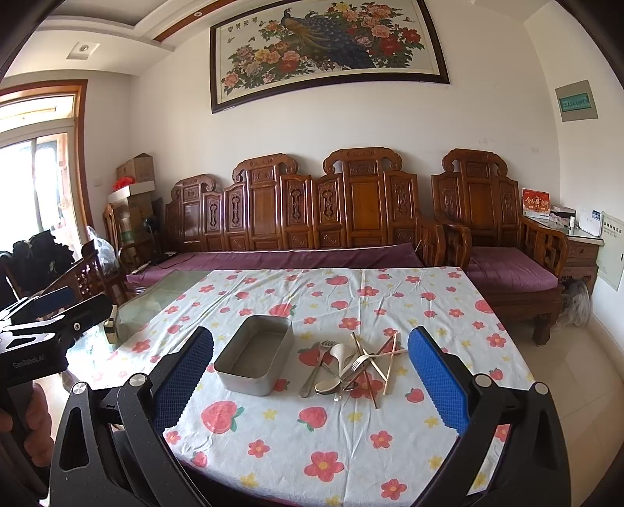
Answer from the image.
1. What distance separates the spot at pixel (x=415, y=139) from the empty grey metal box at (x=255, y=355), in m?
1.54
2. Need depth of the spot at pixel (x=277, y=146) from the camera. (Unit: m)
1.57
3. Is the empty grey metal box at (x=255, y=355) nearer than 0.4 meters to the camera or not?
No.
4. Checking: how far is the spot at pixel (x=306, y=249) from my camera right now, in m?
1.63
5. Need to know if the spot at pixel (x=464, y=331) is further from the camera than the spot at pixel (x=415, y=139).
No.
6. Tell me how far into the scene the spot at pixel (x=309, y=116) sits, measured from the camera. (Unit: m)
1.44
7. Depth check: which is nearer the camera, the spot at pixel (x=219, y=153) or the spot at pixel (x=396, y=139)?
spot at pixel (x=396, y=139)
